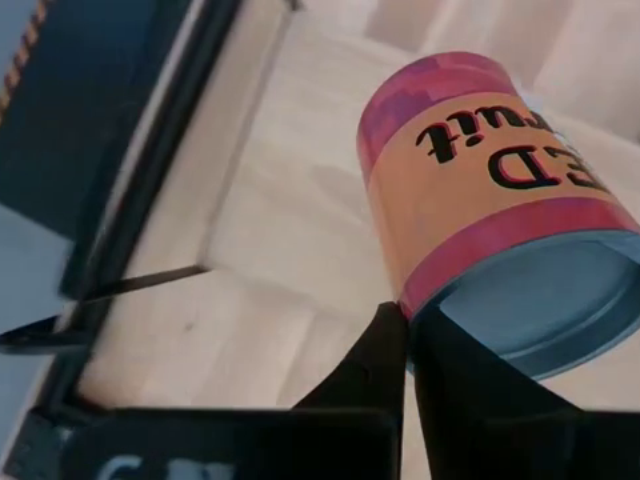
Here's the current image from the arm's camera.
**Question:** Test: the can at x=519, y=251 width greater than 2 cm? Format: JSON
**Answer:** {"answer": true}

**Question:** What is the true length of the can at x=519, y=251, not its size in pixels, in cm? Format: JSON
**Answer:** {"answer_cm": 9.8}

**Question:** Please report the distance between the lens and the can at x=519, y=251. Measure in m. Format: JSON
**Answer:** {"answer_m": 0.082}

